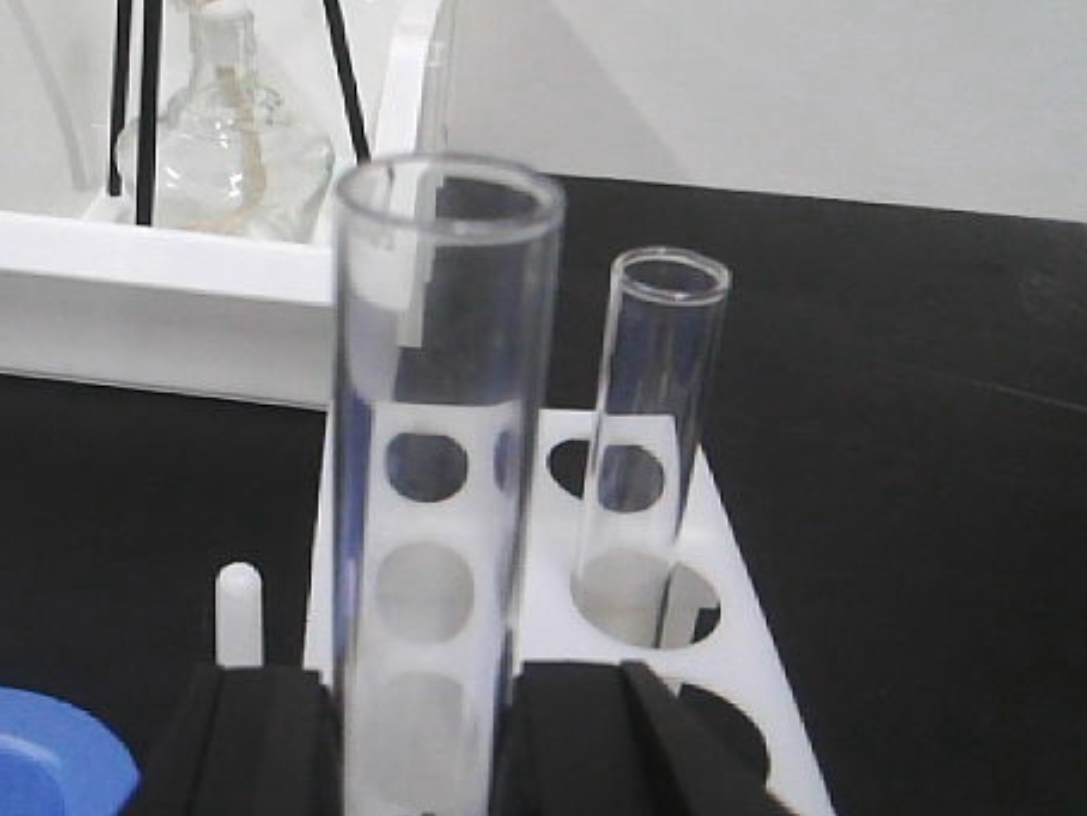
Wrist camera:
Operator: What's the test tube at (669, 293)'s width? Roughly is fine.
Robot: 15 mm wide.
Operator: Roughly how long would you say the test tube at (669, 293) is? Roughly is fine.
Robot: I make the test tube at (669, 293) about 57 mm.
